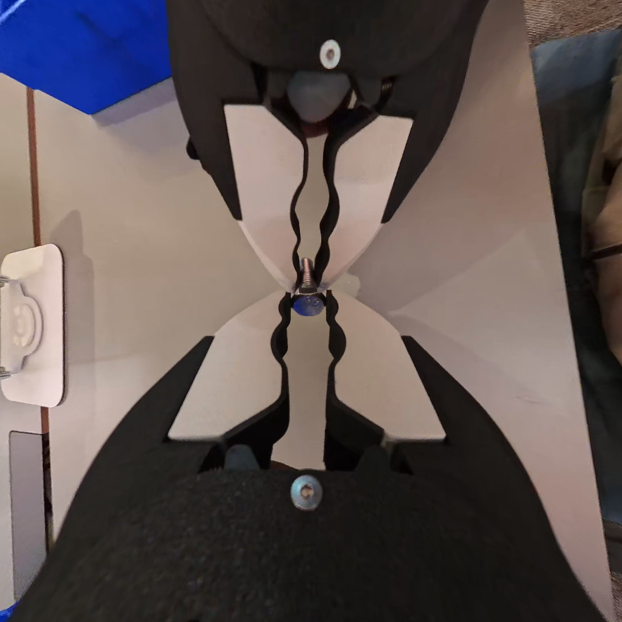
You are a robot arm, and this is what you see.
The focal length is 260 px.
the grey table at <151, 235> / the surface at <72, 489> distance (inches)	13.8
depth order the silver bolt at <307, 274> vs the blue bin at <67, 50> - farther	blue bin
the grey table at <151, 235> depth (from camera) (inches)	11.6
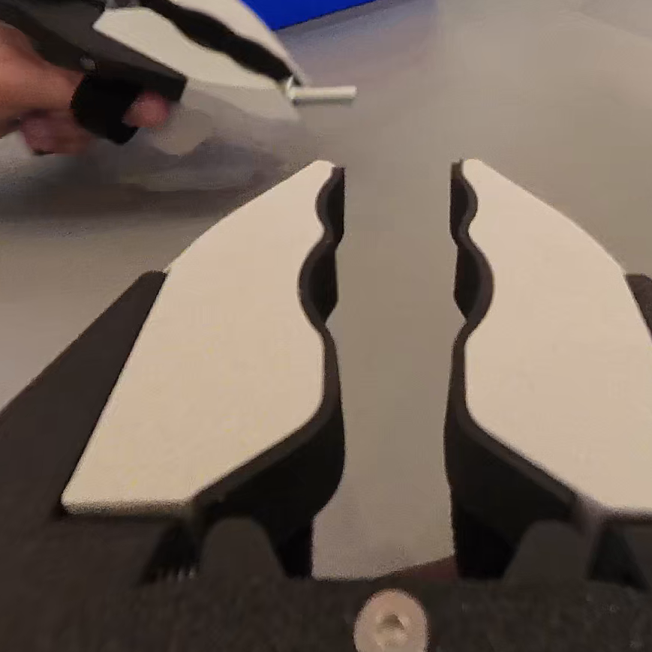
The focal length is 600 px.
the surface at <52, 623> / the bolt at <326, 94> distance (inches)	10.0
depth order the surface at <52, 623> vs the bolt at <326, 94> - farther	bolt at <326, 94>
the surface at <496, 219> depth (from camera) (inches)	4.0
